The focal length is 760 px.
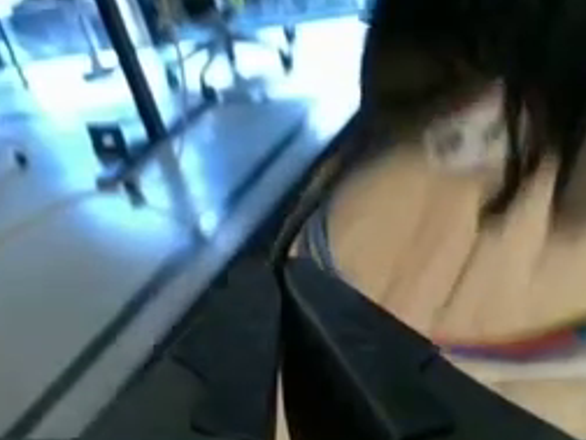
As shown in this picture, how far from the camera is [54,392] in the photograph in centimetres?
189.0

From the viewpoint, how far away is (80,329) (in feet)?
6.927

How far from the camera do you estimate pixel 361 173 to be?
0.659m

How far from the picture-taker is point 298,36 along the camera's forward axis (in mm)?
3649

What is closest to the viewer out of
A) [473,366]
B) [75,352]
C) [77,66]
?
[473,366]

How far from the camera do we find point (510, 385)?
412mm

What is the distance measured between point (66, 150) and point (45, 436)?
6.366 feet

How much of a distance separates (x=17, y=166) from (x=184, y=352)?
3.627 m

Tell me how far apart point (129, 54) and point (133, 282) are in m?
1.146

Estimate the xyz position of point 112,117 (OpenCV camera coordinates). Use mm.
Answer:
(-862, -486, 3491)

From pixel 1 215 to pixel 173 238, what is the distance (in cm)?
98.2

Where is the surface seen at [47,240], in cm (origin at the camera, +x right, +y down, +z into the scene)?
(-89.6, 7.8, 266.4)

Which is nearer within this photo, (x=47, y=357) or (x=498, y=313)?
(x=498, y=313)

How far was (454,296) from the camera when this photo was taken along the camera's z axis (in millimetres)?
486

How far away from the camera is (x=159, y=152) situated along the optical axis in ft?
10.219

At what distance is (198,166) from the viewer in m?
2.888

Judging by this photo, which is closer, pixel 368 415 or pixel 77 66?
pixel 368 415

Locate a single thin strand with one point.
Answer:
[303, 250]
